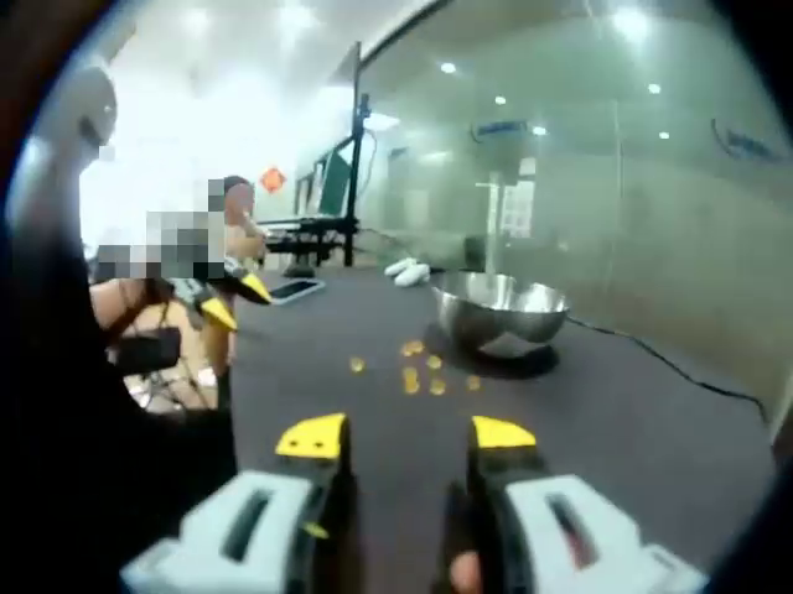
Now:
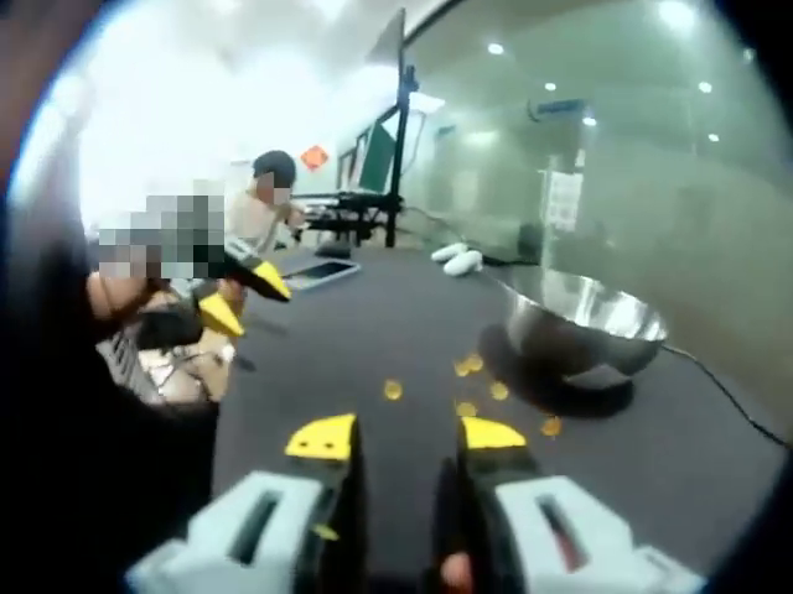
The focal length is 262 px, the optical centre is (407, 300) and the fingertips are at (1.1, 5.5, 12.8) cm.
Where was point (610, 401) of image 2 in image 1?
[530, 366]
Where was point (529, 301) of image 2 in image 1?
[452, 296]
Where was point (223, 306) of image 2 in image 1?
[221, 307]
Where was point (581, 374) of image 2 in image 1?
[492, 343]
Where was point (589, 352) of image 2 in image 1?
[496, 326]
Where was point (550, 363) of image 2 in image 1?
[470, 339]
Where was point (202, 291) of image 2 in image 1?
[202, 296]
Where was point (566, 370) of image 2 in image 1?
[481, 342]
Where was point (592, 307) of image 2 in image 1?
[510, 298]
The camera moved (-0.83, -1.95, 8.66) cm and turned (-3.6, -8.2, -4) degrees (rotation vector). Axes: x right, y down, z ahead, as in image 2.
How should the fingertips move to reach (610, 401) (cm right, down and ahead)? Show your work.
In image 1: (530, 366)
Lens distortion: too large to triangulate
Depth ≈ 19.4 cm
Right of the camera ≈ 20.9 cm
Down from the camera ≈ 10.5 cm
From the fingertips = (right, down, depth) - fingertips = (20.9, 10.5, 19.4) - (1.1, 5.5, 12.8) = (19.8, 5.0, 6.6) cm
If I closed now, would that point be between the fingertips? no
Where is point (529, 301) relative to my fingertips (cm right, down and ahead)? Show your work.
In image 1: (452, 296)
Lens distortion: too large to triangulate
Depth ≈ 18.1 cm
Right of the camera ≈ 9.2 cm
Down from the camera ≈ 0.1 cm
From the fingertips = (right, down, depth) - fingertips = (9.2, 0.1, 18.1) - (1.1, 5.5, 12.8) = (8.1, -5.4, 5.3) cm
If I closed now, would that point be between the fingertips? no
